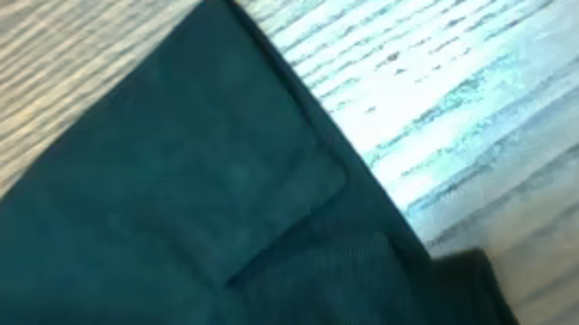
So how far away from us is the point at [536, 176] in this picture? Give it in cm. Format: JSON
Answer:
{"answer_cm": 16.6}
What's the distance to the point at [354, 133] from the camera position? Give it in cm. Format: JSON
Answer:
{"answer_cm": 17.8}
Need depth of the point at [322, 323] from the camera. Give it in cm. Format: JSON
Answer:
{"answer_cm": 17.3}
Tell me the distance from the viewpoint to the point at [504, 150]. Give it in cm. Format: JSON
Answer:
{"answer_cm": 16.9}
